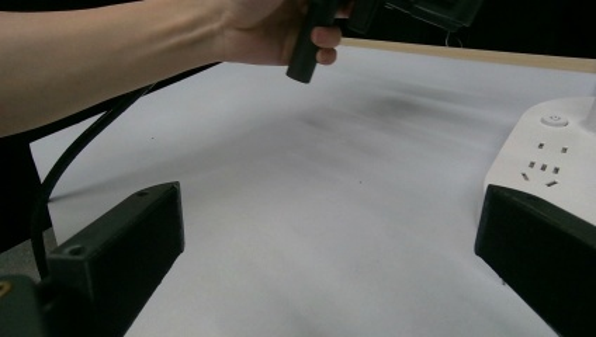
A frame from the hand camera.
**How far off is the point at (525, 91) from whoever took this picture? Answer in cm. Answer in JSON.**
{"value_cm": 32}

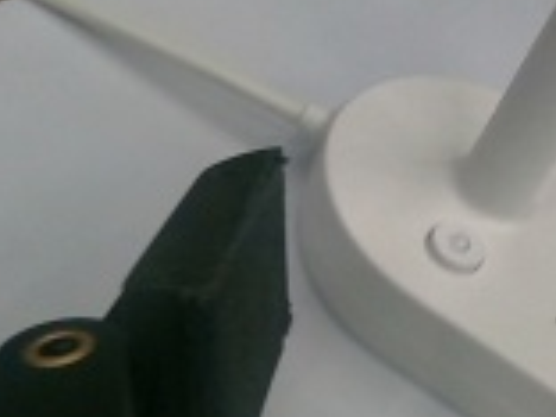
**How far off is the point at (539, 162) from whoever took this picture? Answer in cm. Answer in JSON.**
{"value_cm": 20}

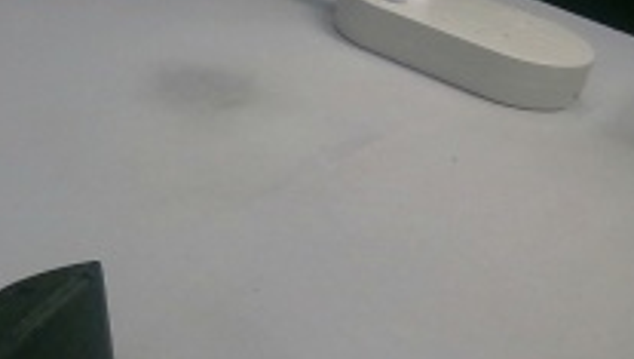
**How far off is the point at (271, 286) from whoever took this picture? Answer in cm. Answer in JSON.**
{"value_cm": 23}

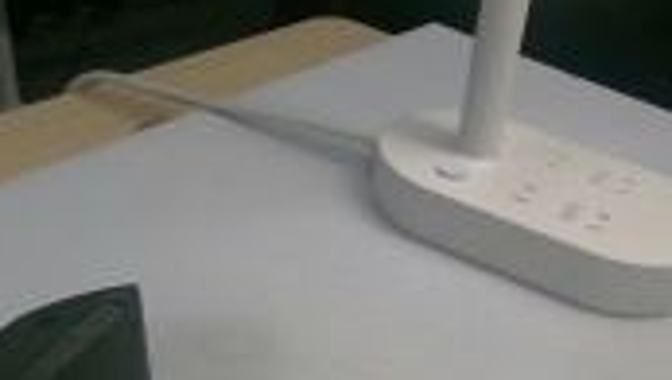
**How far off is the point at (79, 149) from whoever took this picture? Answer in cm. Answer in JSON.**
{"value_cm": 51}

